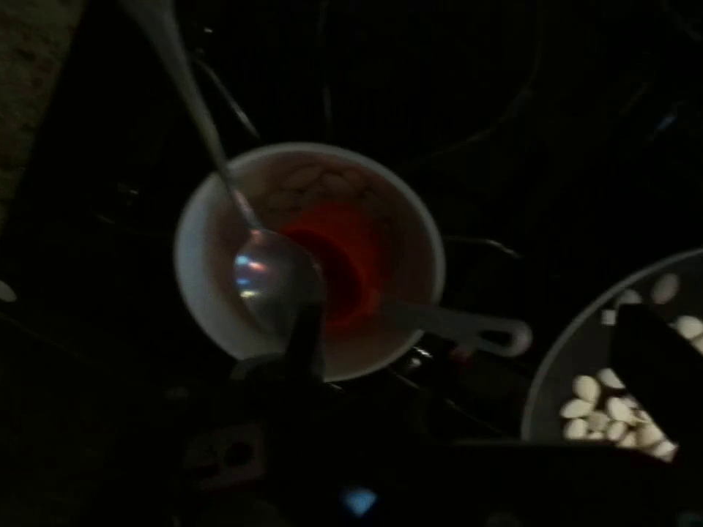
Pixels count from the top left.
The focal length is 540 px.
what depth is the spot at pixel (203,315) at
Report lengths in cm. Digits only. 24.3
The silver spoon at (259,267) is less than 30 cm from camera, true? yes
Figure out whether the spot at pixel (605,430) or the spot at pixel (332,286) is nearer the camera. spot at pixel (332,286)
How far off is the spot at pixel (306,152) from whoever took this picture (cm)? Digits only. 20.6
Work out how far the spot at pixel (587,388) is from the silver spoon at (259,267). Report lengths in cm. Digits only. 20.3
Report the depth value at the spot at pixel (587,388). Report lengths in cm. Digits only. 31.0
